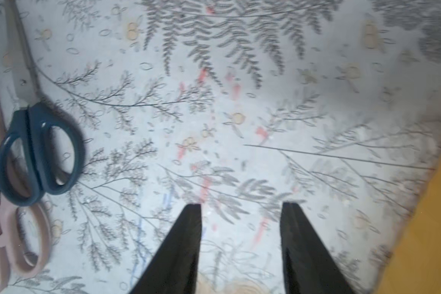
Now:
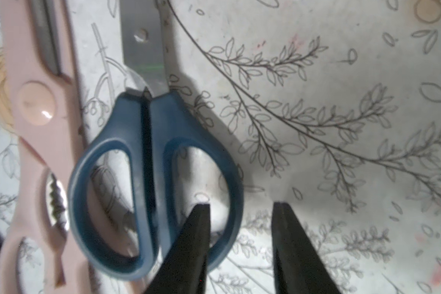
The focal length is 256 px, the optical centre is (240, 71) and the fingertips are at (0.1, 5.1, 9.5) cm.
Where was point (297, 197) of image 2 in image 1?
[108, 136]
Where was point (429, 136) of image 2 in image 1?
[151, 85]
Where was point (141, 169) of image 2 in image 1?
[27, 143]
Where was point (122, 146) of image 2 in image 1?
[18, 135]
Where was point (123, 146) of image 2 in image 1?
[19, 134]
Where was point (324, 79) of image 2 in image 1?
[103, 76]
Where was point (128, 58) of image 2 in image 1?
[18, 94]
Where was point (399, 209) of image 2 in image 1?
[152, 125]
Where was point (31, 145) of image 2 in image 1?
out of view
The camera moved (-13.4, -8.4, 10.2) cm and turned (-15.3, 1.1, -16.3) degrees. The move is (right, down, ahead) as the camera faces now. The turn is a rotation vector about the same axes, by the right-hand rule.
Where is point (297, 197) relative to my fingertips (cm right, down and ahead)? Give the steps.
Same point in image 1: (108, 136)
Lens distortion: small
Corrected for the turn = (108, 136) rotated by (15.3, -1.1, 16.3) degrees = (100, 28)
Shift in x = 100 - 297 = -197 px
Pixels from centre = 100 - 240 = -140 px
Depth = (focal length * move right - pixels from centre * move ahead) / shift = (256 * (-13.4) - (-140) * 10.2) / (-197) = (-3430.4 - (-1428)) / (-197) = -2002.4 / (-197) = 10.2 cm
Right of the camera ≈ 2.3 cm
Down from the camera ≈ 4.7 cm
From the fingertips = (right, down, depth) - fingertips = (2.3, 4.7, 10.2) - (0.1, 5.1, 9.5) = (2.2, -0.4, 0.7) cm
Between the fingers? maybe
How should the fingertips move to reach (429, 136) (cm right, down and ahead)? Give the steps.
Same point in image 1: (151, 85)
Lens distortion: small
Corrected for the turn = (151, 85) rotated by (15.3, -1.1, 16.3) degrees = (152, -11)
Shift in x = 152 - 429 = -277 px
Pixels from centre = 152 - 240 = -88 px
Depth = (focal length * move right - pixels from centre * move ahead) / shift = (256 * (-13.4) - (-88) * 10.2) / (-277) = (-3430.4 - (-897.6)) / (-277) = -2532.8 / (-277) = 9.1 cm
Right of the camera = (x - centre x) * depth / focal length = (429 - 240) * 9.1 / 256 = 6.7 cm
Down from the camera = (y - centre y) * depth / focal length = (136 - 71) * 9.1 / 256 = 2.3 cm
From the fingertips = (right, down, depth) - fingertips = (6.7, 2.3, 9.1) - (0.1, 5.1, 9.5) = (6.6, -2.8, -0.4) cm
Between the fingers? no
